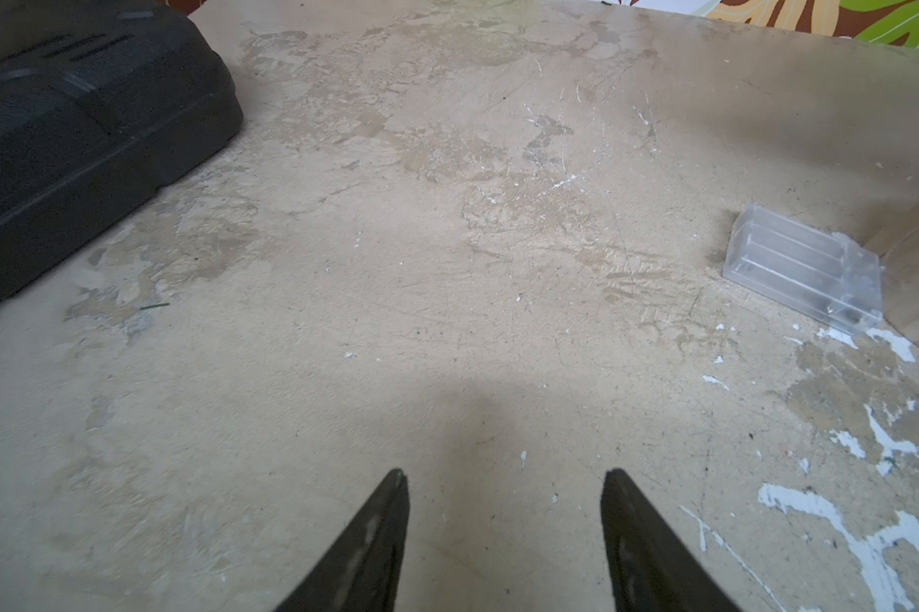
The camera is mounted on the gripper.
Give the two-axis move, ignoring depth, that centers the gripper on the black case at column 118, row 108. Answer in cm. Roughly is fine.
20 cm to the left and 8 cm up
What's the approach distance from the fingertips to the black case (cm)? Roughly is fine.
Approximately 14 cm
